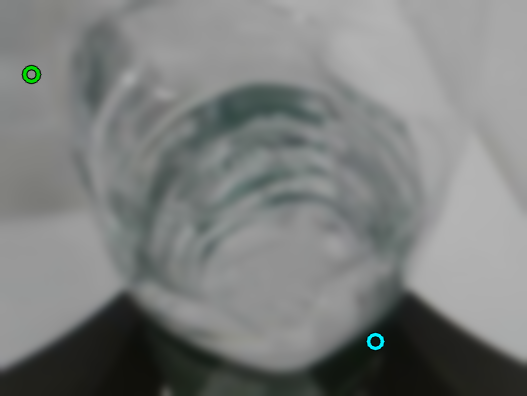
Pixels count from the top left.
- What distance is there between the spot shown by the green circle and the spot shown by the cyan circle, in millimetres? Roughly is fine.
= 232
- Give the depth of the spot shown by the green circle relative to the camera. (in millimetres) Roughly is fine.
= 232
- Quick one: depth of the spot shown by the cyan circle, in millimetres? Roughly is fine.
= 93
